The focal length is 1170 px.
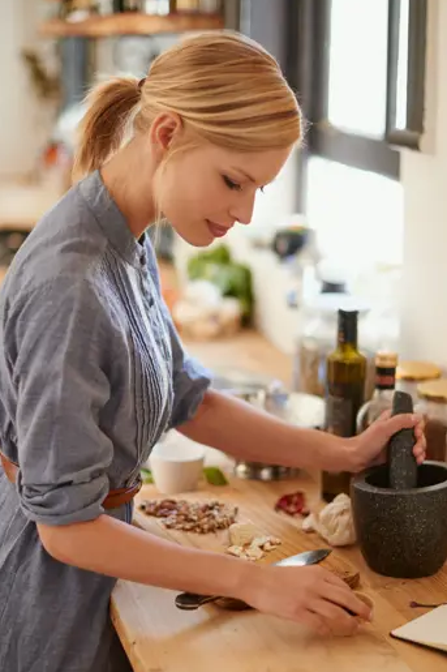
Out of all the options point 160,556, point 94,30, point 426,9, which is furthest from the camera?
point 94,30

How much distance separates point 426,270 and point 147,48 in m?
2.65

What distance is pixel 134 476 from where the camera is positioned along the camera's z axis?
1.54m

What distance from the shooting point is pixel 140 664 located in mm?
1292

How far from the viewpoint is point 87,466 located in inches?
51.2

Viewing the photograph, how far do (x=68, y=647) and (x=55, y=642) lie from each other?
18mm

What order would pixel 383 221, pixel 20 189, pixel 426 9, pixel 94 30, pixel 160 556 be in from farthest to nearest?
pixel 20 189
pixel 94 30
pixel 383 221
pixel 426 9
pixel 160 556

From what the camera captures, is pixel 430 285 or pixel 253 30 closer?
pixel 430 285

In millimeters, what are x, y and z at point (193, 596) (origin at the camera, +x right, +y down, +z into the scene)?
(-37, 320, 1433)

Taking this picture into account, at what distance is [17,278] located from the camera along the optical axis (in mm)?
1386

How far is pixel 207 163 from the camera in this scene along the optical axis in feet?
4.58

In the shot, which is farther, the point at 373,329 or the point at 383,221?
the point at 383,221

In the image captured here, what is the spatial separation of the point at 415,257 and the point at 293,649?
99 centimetres

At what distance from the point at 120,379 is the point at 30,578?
299mm

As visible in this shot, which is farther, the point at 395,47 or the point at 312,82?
the point at 312,82

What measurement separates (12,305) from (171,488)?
0.62 metres

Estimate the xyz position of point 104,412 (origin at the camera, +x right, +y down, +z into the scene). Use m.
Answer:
(-0.14, 0.09, 1.41)

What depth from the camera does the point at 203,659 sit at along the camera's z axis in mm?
1303

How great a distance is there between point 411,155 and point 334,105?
0.76 metres

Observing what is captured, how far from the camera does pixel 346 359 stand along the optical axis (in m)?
1.86

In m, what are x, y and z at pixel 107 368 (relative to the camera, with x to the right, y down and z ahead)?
(-0.14, 0.04, 1.38)

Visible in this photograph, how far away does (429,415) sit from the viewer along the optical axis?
71.8 inches

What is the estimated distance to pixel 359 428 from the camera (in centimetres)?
181
